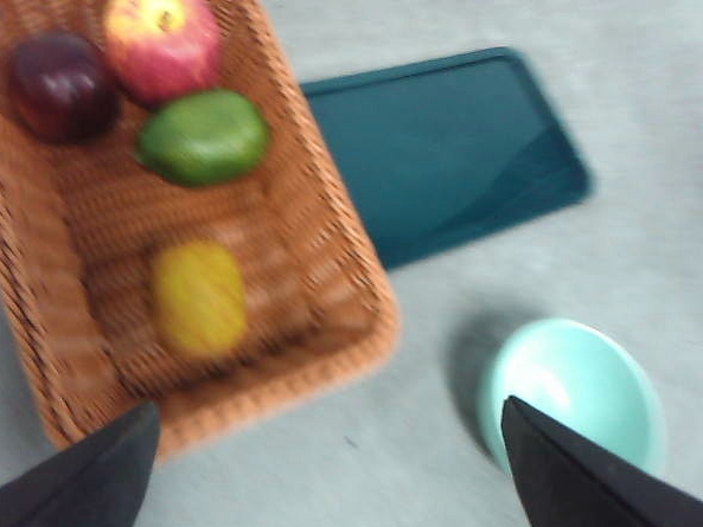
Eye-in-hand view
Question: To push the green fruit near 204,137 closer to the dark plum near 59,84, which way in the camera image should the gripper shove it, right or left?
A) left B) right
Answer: A) left

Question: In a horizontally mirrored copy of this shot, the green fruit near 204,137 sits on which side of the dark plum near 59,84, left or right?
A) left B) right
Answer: A) left

